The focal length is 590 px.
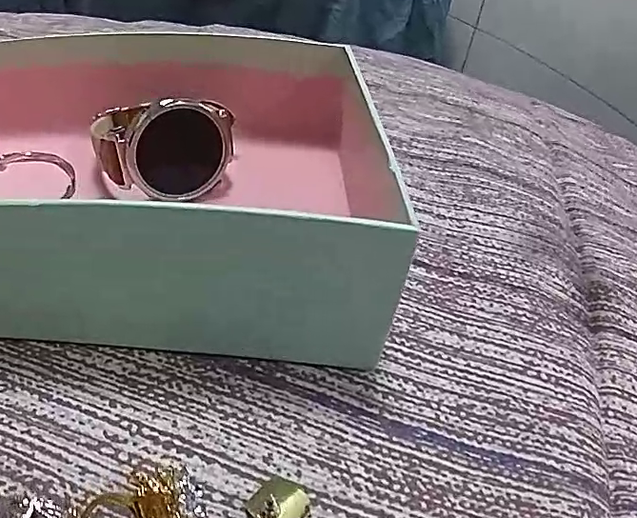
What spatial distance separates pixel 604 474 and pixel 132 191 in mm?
194

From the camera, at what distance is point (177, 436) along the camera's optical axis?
139 mm

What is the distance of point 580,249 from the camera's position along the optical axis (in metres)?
0.245

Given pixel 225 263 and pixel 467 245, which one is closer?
pixel 225 263

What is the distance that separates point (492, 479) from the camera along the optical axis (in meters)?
0.145

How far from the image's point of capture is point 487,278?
0.702 ft

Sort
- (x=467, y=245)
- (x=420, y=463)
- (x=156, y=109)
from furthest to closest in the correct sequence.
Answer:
(x=467, y=245) > (x=156, y=109) > (x=420, y=463)

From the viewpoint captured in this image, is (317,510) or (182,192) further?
(182,192)

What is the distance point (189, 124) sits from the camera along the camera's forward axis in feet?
0.698

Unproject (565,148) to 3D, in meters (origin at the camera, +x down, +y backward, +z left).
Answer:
(-0.075, -0.338, -0.155)

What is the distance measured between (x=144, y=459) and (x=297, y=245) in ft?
0.210

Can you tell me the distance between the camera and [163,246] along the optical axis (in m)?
0.137

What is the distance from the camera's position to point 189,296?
14.8 centimetres

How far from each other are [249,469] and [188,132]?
130 millimetres

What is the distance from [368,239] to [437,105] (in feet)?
0.748

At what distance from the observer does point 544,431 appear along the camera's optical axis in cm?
16.1

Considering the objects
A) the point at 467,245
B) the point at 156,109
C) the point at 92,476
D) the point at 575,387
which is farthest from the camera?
the point at 467,245

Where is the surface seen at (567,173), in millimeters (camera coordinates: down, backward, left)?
(-54, -306, -141)

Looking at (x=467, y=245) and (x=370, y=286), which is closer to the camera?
(x=370, y=286)

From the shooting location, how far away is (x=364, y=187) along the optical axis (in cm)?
20.4

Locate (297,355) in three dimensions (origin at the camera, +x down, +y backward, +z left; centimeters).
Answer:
(2.7, -16.2, 0.6)

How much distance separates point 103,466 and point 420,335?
105 mm

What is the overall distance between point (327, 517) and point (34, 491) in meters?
0.071
